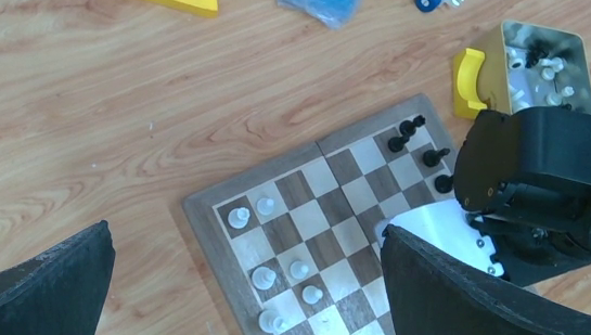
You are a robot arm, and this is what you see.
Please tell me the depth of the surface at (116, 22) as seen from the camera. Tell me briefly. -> 0.46 m from the camera.
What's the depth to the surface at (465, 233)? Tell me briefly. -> Estimated at 0.34 m.
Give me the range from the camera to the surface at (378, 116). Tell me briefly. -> 0.49 m or so.
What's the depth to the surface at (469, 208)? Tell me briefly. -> Looks like 0.26 m.
